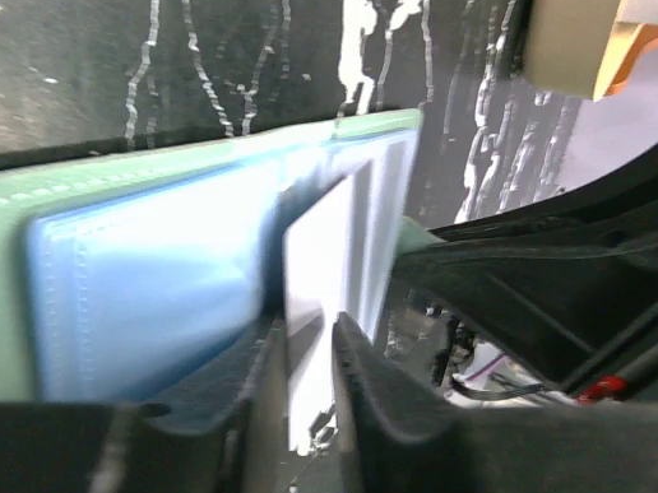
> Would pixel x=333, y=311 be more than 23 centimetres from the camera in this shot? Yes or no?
no
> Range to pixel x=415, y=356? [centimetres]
33.2 centimetres
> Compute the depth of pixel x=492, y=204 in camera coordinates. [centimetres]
36.0 centimetres
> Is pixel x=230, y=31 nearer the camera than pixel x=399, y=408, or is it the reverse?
pixel x=399, y=408
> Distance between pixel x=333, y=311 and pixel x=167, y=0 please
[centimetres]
10.4 centimetres
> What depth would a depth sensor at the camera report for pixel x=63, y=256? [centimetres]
7.9 centimetres
